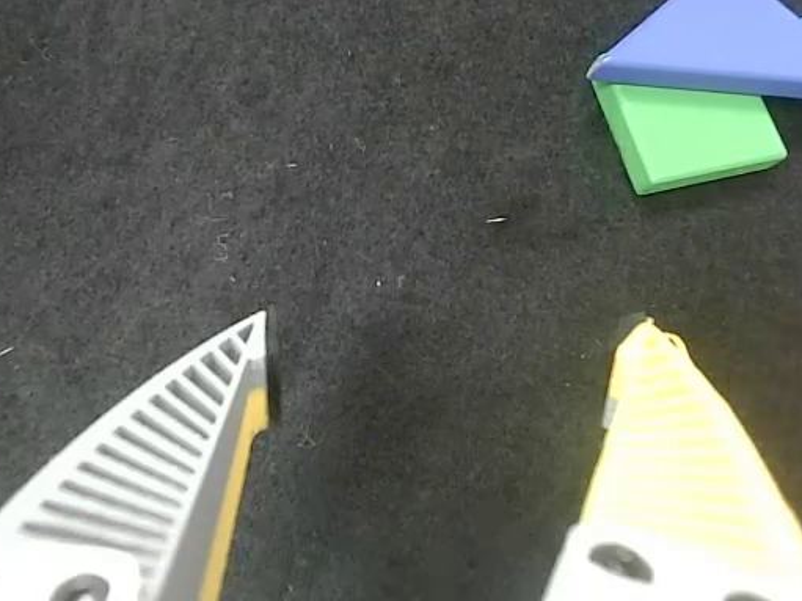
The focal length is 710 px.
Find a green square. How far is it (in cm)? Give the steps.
Position in the image: (692, 134)
Endpoints: (614, 140), (767, 106)
Span in pixels = √((767 − 614)² + (140 − 106)²) = 157 px
Actual span ≈ 3.6 cm
Depth = focal length × actual span / span in pixels = 710 × 3.6 / 157 = 16.3 cm
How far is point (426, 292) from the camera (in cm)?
16.3
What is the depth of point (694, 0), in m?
0.167
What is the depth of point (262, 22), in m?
0.183
